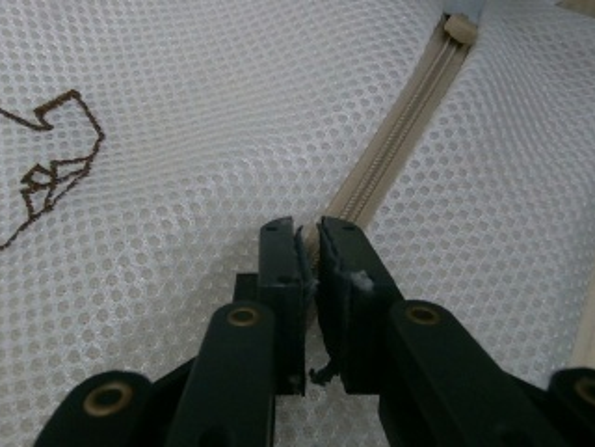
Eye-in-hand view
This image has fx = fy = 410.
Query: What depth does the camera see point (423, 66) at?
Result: Looks like 0.143 meters.
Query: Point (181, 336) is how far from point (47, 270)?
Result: It's about 0.049 meters.
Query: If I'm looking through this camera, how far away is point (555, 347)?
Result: Point (555, 347) sits about 0.112 meters away.
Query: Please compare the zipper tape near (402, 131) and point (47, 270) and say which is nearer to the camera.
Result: Point (47, 270) is nearer.
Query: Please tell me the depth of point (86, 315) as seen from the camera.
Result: Roughly 0.105 meters.
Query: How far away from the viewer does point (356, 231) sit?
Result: Maybe 0.093 meters.
